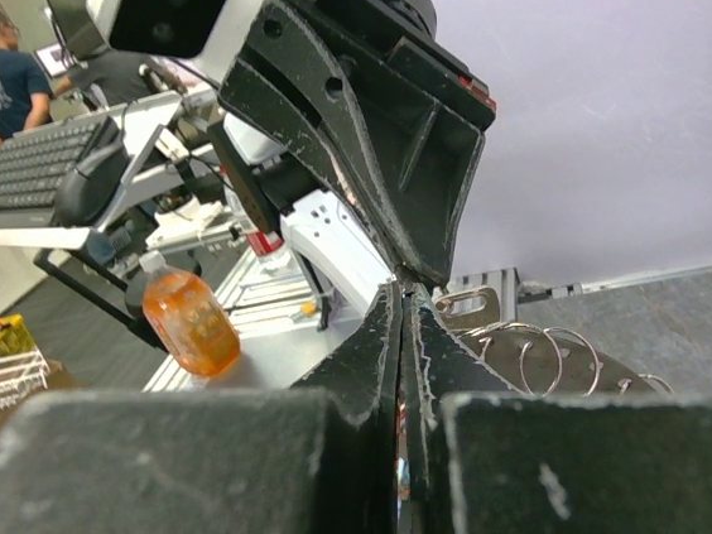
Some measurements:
How long is the orange bottle in cm? Number only. Answer: 20.3
Tell me how wide the orange bottle is. [cm] Number only. Answer: 9.2
Depth reading at the keyboard in cm? Number only. Answer: 66.5
please estimate depth for the orange bottle
[cm] Number only. Answer: 76.1
